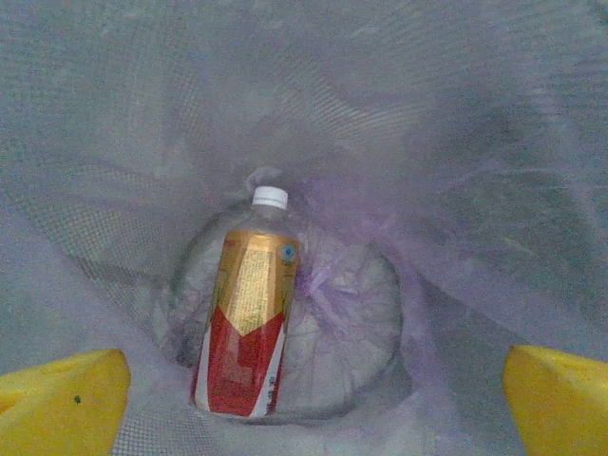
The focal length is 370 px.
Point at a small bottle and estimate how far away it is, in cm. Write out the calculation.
Position in the image: (237, 377)
Opposite edges: (231, 415), (267, 187)
Size in the image = sqrt((267 - 231)**2 + (415 - 187)**2) = 231 px
Physical size ~ 17.8 cm
Depth = focal length * physical size / size in the image = 370 * 17.8 / 231 = 28.5 cm
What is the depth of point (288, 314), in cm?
30.0
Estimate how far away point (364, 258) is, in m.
0.34
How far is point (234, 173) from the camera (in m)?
0.29
